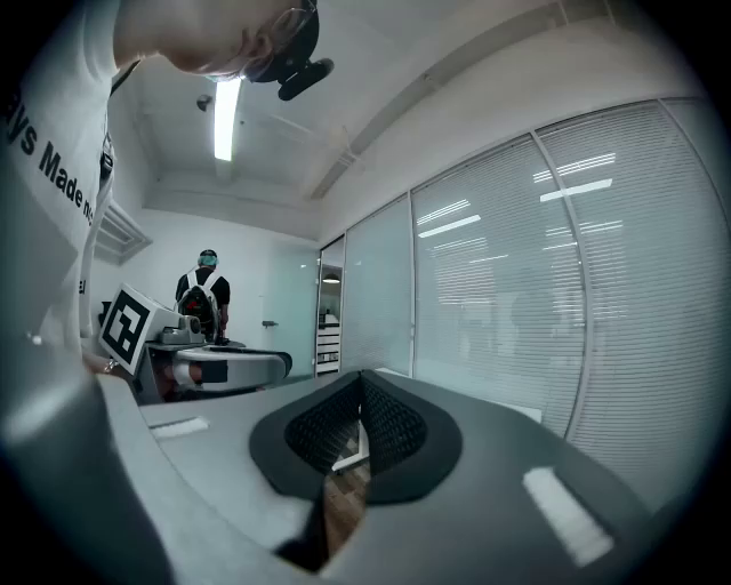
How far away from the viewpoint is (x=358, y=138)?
2.08m

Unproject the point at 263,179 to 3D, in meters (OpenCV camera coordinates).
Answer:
(-1.906, -2.053, 2.624)

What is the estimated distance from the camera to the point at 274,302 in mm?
2618

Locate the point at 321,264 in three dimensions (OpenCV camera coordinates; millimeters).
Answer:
(-826, -479, 3164)

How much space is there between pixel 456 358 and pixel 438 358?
0.465 ft

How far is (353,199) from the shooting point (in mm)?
2381

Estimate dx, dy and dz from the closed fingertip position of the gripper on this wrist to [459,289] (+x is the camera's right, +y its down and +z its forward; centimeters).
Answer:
(66.8, -5.6, 101.9)

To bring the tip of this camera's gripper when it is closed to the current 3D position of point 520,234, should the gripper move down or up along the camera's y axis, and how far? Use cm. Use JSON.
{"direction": "up", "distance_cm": 39.3}

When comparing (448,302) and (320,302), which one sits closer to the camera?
(448,302)

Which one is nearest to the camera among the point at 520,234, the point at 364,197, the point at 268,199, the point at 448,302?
the point at 520,234

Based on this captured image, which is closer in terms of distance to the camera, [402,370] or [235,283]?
[402,370]

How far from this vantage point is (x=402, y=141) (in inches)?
66.16

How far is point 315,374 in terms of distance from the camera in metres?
2.83

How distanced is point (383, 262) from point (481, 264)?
0.95 meters

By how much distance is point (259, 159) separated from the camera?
218.0cm

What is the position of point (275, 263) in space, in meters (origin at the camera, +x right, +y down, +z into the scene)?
(-1.511, -0.449, 2.703)

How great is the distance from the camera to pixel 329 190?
3.12m

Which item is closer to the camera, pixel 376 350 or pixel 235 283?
pixel 376 350

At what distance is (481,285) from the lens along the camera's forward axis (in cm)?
100.9

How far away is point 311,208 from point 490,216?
10.427 feet

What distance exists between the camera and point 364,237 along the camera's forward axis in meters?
2.06

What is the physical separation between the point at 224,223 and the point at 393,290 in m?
2.88

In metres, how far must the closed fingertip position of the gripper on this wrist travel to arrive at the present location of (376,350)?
1.67

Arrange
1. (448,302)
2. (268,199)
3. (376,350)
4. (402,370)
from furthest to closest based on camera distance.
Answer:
(268,199), (376,350), (402,370), (448,302)

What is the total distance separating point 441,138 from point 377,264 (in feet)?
4.74

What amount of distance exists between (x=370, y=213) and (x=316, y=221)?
5.548 feet

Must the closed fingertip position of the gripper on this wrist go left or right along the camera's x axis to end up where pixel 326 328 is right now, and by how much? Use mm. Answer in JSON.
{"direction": "left", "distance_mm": 708}
